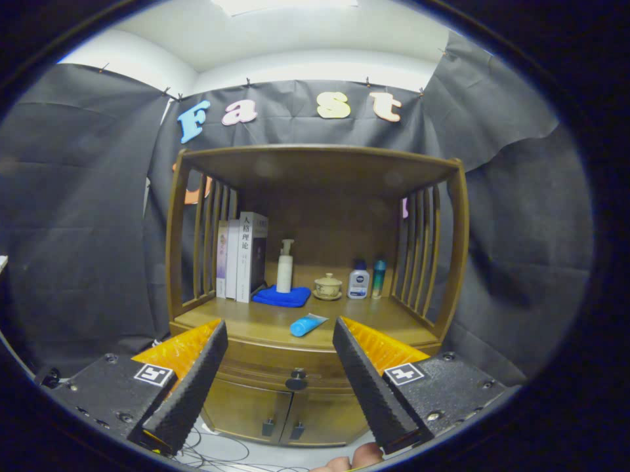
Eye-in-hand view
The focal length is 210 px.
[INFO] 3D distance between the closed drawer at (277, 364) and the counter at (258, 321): 124 mm.
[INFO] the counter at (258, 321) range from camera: 399 mm.
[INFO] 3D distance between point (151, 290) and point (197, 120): 1250 mm.
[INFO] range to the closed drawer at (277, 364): 305 mm.
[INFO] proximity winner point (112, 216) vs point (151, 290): Point (112, 216).
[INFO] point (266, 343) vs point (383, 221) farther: Point (383, 221).
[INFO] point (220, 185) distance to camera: 516 mm.
